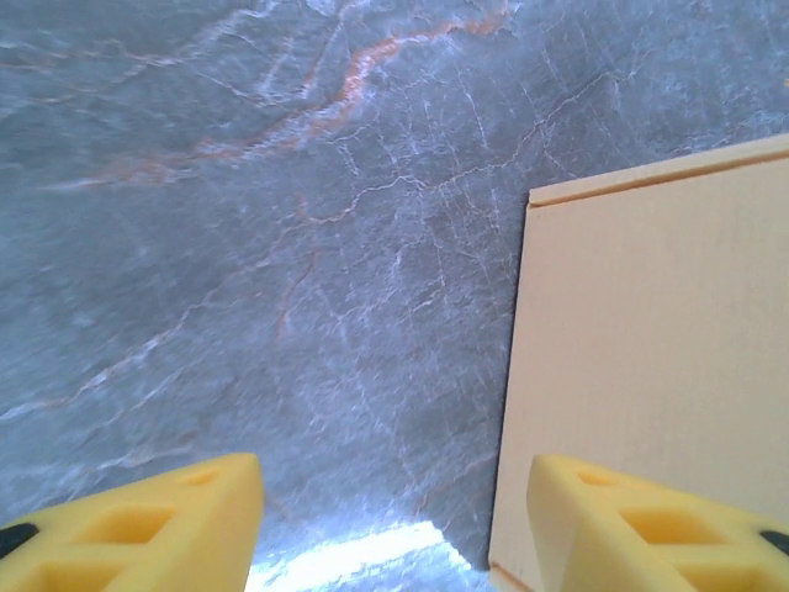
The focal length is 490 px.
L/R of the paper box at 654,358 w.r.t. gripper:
right
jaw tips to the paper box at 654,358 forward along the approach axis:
5 cm
